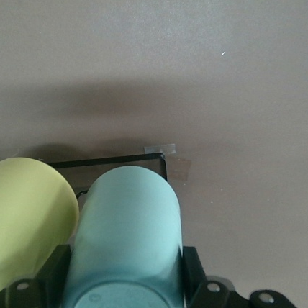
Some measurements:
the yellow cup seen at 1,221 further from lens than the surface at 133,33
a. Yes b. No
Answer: b. No
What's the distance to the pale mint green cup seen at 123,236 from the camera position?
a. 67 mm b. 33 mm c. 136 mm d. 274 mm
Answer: c. 136 mm
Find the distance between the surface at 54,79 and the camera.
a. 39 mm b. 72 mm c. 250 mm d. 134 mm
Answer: c. 250 mm
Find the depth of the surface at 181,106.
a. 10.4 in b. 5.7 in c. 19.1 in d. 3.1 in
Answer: a. 10.4 in
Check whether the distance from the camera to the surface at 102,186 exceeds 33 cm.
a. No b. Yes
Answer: a. No
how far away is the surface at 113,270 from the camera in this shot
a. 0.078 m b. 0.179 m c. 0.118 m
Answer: c. 0.118 m
